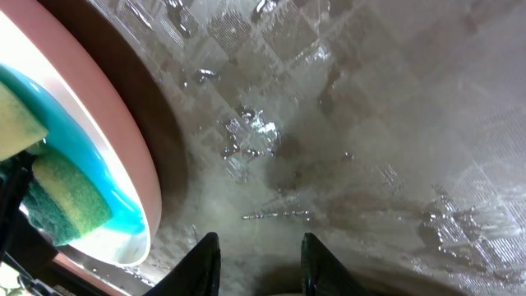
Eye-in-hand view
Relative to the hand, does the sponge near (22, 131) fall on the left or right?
It's left for the sponge near (22, 131).
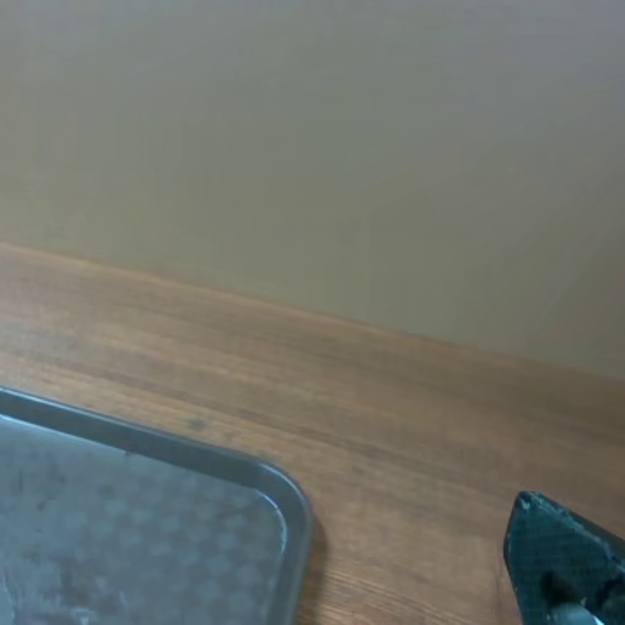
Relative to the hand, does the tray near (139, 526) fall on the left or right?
It's left for the tray near (139, 526).
